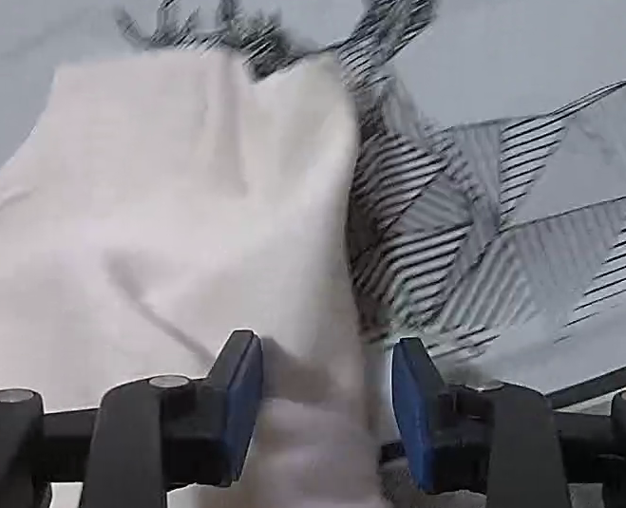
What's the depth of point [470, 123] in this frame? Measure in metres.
The estimated depth of point [470, 123] from the camera is 0.207 metres.
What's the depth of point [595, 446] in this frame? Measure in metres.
The estimated depth of point [595, 446] from the camera is 0.087 metres.
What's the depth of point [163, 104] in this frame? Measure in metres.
The estimated depth of point [163, 104] from the camera is 0.254 metres.
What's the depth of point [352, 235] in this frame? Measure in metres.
The estimated depth of point [352, 235] from the camera is 0.209 metres.
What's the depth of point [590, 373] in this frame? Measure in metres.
The estimated depth of point [590, 373] from the camera is 0.165 metres.
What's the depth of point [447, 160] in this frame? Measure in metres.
The estimated depth of point [447, 160] from the camera is 0.205 metres.
